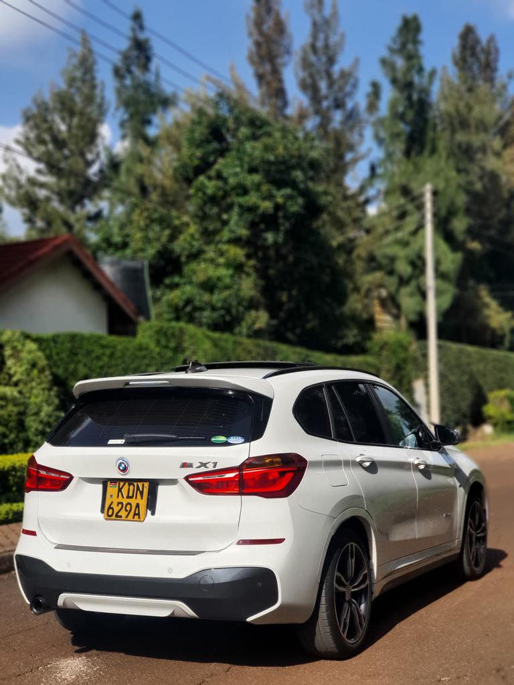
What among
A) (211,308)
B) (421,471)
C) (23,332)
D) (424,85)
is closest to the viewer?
(421,471)

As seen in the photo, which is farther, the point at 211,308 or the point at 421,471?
the point at 211,308

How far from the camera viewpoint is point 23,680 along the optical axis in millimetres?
4465

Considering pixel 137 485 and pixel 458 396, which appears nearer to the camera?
pixel 137 485

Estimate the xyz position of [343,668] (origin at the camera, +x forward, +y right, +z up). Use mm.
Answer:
(4570, 483, -1818)

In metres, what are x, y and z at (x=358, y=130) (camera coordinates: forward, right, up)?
(38.66, 4.78, 9.98)

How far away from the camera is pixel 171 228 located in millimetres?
27250

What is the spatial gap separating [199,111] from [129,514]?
23.1 m

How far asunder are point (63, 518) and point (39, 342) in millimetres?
9658

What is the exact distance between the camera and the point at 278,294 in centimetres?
2683

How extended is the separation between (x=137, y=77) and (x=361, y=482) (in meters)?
49.8

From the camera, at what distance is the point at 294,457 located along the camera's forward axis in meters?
4.42

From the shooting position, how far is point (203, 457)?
14.1 ft

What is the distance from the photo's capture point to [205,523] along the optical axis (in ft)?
13.9

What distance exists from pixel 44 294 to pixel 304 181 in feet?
29.6

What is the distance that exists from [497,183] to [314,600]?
36.1 m

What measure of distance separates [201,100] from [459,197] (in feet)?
36.0

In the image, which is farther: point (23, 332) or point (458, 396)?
point (458, 396)

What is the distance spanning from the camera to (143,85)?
50562 mm

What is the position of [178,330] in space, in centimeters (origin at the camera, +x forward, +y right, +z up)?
(1711, -164, 24)

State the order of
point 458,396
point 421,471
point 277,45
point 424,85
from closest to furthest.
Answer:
point 421,471
point 458,396
point 424,85
point 277,45

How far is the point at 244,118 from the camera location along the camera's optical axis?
25.2 metres

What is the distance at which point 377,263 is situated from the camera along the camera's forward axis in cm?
3331
